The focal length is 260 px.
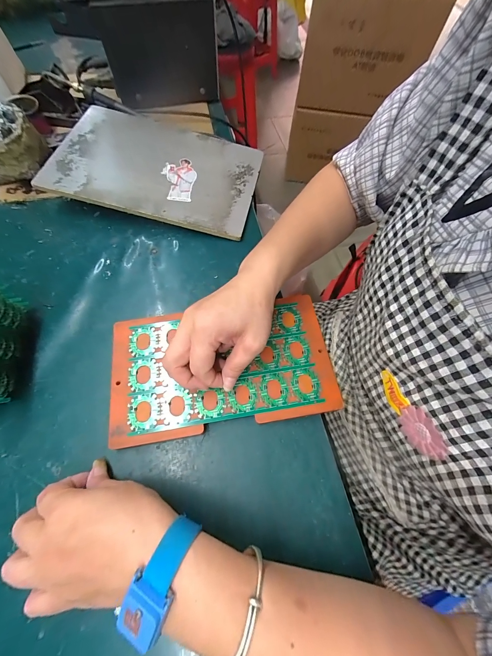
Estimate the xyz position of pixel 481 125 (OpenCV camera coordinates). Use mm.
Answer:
(156, -134, 174)

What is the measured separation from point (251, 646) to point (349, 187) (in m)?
0.407

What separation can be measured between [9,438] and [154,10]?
636mm

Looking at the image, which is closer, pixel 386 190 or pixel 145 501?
pixel 145 501

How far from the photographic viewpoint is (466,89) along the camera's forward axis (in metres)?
0.177

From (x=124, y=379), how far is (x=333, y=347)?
0.881ft

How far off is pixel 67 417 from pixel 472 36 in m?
0.456

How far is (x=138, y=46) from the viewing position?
44.0 cm

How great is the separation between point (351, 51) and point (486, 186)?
147.0 centimetres

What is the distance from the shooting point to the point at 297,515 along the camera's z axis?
0.244m

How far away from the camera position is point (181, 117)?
49.4 cm

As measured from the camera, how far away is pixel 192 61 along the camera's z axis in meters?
0.490

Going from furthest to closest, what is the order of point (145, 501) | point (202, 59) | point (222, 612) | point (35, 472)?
point (202, 59)
point (35, 472)
point (145, 501)
point (222, 612)

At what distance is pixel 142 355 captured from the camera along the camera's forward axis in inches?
11.61

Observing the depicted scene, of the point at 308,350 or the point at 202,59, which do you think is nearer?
the point at 308,350

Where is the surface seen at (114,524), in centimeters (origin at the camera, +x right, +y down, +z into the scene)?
(-9.1, 13.6, 18.0)

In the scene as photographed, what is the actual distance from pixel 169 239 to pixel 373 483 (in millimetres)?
412

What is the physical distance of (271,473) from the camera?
257 millimetres

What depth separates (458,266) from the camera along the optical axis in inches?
6.40

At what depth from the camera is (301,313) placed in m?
0.318

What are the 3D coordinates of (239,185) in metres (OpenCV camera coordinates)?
(-0.011, -0.228, 0.419)

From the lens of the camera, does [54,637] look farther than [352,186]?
No

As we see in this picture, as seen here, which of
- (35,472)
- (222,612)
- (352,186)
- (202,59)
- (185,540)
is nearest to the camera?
(222,612)
